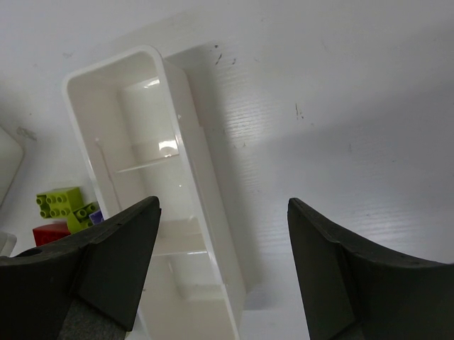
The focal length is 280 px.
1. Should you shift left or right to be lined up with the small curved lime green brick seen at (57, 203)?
left
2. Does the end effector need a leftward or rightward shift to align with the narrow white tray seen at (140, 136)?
left
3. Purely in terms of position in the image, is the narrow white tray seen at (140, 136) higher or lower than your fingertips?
higher
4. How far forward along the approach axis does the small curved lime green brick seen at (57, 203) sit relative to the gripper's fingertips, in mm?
92 millimeters
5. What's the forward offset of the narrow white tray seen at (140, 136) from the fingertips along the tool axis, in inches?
5.0 inches
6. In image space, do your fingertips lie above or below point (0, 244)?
above
